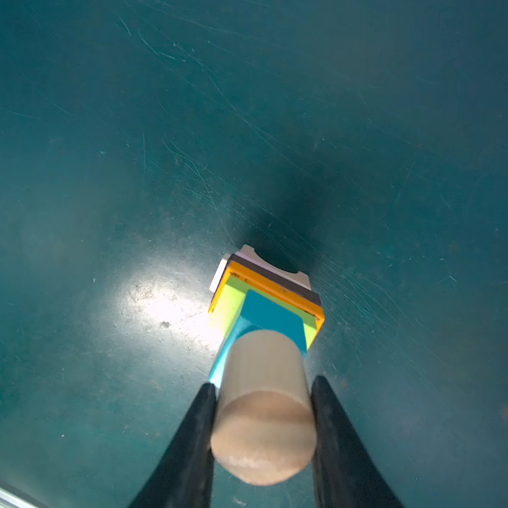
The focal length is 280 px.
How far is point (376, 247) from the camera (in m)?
0.226
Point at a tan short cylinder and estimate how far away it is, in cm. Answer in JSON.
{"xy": [264, 431], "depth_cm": 7.1}
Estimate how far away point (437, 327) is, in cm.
23.2
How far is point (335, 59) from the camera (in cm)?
20.4
